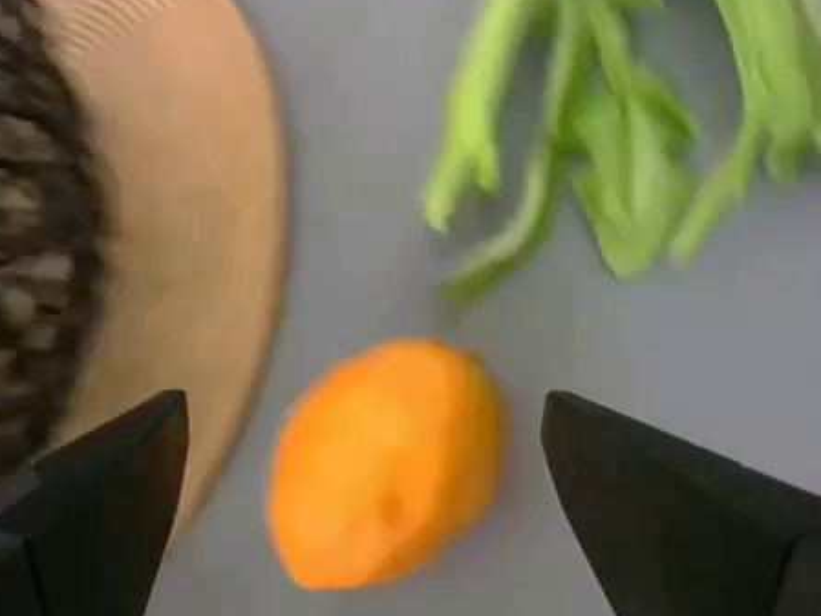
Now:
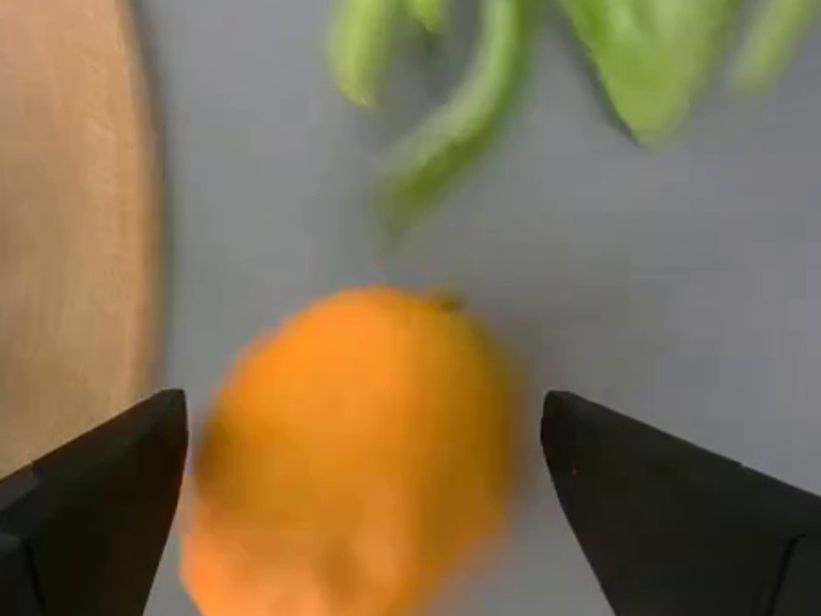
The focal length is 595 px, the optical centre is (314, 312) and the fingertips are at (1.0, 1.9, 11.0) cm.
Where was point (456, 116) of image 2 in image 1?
[497, 245]
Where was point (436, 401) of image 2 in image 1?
[465, 419]
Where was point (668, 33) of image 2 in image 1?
[640, 216]
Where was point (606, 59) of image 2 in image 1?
[598, 226]
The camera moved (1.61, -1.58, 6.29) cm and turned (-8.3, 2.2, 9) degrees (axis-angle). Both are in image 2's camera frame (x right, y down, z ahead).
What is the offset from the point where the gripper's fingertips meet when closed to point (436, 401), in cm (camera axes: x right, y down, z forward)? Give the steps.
Match in image 1: (465, 419)
Lens distortion: small
Corrected for the turn = (465, 419) rotated by (8.3, -2.2, -9) degrees = (447, 309)
Disparity in y = 309 − 401 = -92 px
Pixels from centre = 309 − 312 = -3 px
Depth = (focal length × move down − pixels from centre × move ahead) ÷ disparity = (595 × (-1.58) − (-3) × 6.29) ÷ (-92) = (-940.1 − (-18.87)) ÷ (-92) = -921.23 ÷ (-92) = 10.0 cm
Right of the camera = (x − centre x) × depth ÷ focal length = (436 − 314) × 10.0 ÷ 595 = 2.1 cm
Down from the camera = (y − centre y) × depth ÷ focal length = (401 − 312) × 10.0 ÷ 595 = 1.5 cm
From the fingertips = (right, down, depth) − fingertips = (2.1, 1.5, 10.0) − (1.0, 1.9, 11.0) = (1.1, -0.4, -1.0) cm
Between the fingers? yes
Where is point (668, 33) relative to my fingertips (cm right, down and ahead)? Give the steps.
Match in image 1: (640, 216)
Lens distortion: small
Corrected for the turn = (640, 216) rotated by (8.3, -2.2, -9) degrees = (597, 78)
Disparity in x = 597 − 668 = -71 px
Pixels from centre = 597 − 314 = 283 px
Depth = (focal length × move right − pixels from centre × move ahead) ÷ disparity = (595 × 1.61 − 283 × 6.29) ÷ (-71) = (957.95 − 1780.07) ÷ (-71) = -822.12 ÷ (-71) = 11.6 cm
Right of the camera = (x − centre x) × depth ÷ focal length = (668 − 314) × 11.6 ÷ 595 = 6.9 cm
Down from the camera = (y − centre y) × depth ÷ focal length = (33 − 312) × 11.6 ÷ 595 = -5.4 cm
From the fingertips = (right, down, depth) − fingertips = (6.9, -5.4, 11.6) − (1.0, 1.9, 11.0) = (5.9, -7.3, 0.6) cm
Between the fingers? no
